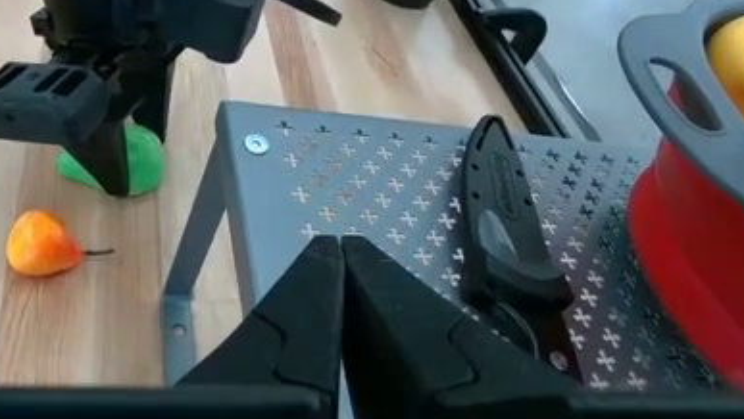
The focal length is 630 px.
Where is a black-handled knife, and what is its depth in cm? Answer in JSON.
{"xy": [514, 283], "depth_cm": 19.7}
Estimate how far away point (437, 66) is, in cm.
58.1
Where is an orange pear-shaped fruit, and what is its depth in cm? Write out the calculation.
Position in the image: (43, 248)
Edges: (18, 220), (58, 272)
Size in pixels = √((58 − 18)² + (272 − 220)²) = 66 px
Actual size ≈ 3.2 cm
Depth = focal length × actual size ÷ size in pixels = 630 × 3.2 ÷ 66 = 30.5 cm
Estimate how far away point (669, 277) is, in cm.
21.5
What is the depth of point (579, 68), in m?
2.613
